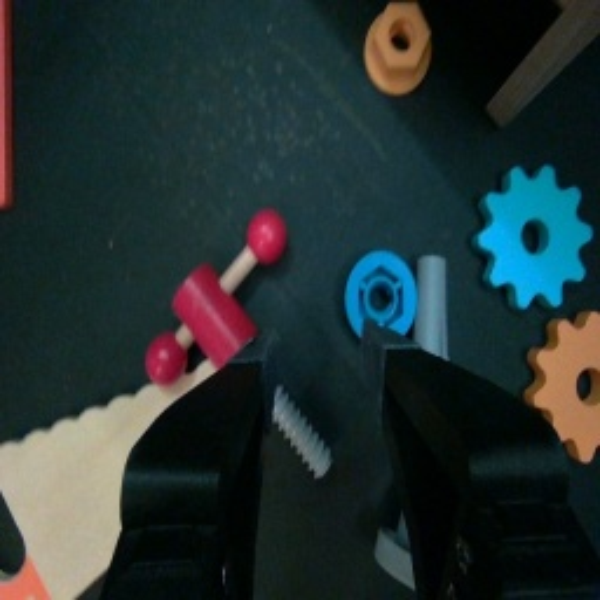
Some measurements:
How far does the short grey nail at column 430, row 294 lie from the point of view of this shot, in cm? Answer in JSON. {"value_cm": 17.7}
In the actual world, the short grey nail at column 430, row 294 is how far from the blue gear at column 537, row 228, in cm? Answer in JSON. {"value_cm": 6.5}
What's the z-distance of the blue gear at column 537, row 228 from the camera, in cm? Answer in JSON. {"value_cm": 18.7}
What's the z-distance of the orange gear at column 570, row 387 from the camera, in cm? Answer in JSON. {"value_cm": 17.7}
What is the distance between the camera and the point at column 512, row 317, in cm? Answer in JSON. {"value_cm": 18.7}
